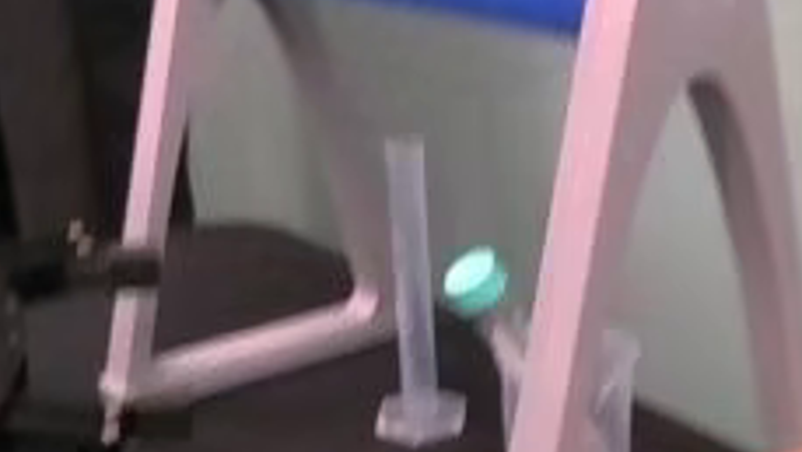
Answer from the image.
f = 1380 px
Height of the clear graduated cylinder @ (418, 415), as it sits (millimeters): 127
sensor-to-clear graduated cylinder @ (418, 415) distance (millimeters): 637
